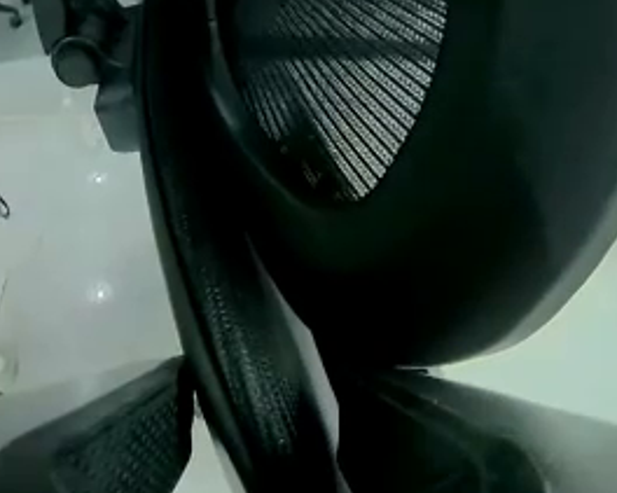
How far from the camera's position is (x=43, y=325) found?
0.947 metres

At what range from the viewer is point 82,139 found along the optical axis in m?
1.284

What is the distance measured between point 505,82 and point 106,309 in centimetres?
119.7

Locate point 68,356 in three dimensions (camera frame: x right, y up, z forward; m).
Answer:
(-0.714, -0.358, 0.930)

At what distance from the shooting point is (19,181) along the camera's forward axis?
3.764ft

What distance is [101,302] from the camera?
40.49 inches

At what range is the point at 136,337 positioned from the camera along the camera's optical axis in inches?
39.62

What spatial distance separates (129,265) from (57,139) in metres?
0.736

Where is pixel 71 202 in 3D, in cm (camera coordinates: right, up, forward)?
(-89.6, 14.8, 115.6)

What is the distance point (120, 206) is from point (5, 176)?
0.573 metres

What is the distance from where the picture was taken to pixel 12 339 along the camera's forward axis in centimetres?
89.8

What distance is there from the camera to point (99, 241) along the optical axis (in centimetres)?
111.5

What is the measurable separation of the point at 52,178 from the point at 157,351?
2.737 ft

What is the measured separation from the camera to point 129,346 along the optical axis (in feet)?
3.245

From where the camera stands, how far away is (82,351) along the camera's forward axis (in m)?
0.949

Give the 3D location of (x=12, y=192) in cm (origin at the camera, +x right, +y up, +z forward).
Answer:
(-117.6, 18.1, 111.9)
